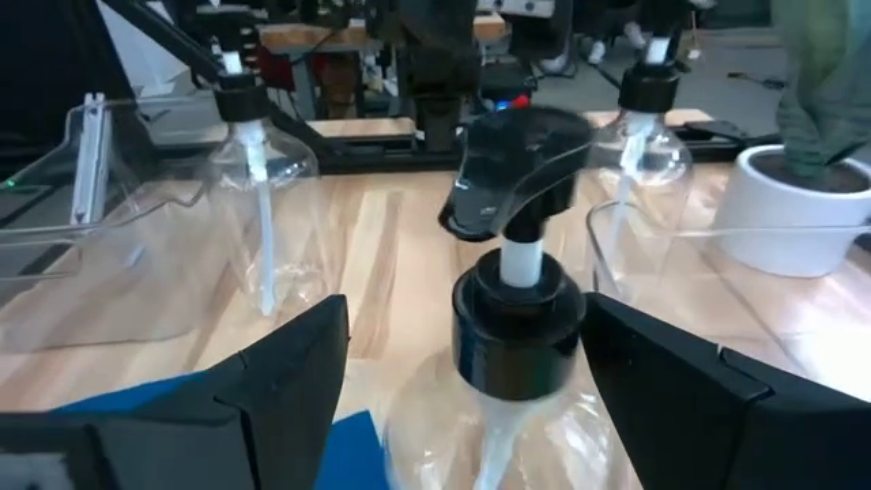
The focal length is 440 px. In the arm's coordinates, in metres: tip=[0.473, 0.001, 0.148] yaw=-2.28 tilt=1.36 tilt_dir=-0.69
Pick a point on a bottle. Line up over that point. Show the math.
Bottle: at (512, 394)
Spot straight below the gripper: (475, 316)
Offset right in the picture ~ 0.006 m
Offset up in the picture ~ -0.017 m
Picture right, in the arm's axes = (cos(yaw), sin(yaw)) = (cos(-2.28), sin(-2.28)) = (-0.651, -0.759)
Picture up, in the arm's axes = (-sin(yaw), cos(yaw)) = (0.759, -0.651)
Move = offset right * picture right + offset up * picture up = 0.006 * (-0.651, -0.759) + (-0.017) * (0.759, -0.651) = (-0.017, 0.007) m
Target = tip + move = (0.473, 0.001) + (-0.017, 0.007) = (0.456, 0.008) m
Length of the move = sqrt((-0.017)**2 + 0.007**2) = 0.018 m
Lined up before the move (within 0.02 m)? 0.018 < 0.02, so yes
